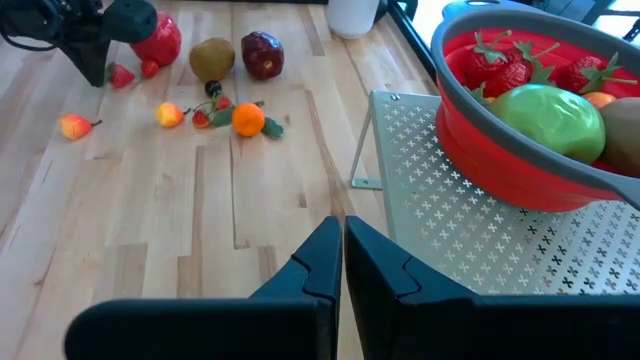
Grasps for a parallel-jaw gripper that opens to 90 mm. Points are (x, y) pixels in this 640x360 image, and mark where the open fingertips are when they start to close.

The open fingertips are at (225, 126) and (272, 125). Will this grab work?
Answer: Yes

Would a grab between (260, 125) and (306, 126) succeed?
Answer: No

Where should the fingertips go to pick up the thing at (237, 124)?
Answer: [[226, 126], [271, 126]]

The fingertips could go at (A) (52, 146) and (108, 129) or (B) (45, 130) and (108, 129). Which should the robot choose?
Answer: B

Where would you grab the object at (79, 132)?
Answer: [[53, 128], [101, 131]]

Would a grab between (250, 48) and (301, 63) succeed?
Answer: No

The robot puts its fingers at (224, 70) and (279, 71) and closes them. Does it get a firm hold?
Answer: No

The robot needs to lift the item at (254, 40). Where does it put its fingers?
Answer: [[239, 59], [287, 57]]

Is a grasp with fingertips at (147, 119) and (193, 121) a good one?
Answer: Yes

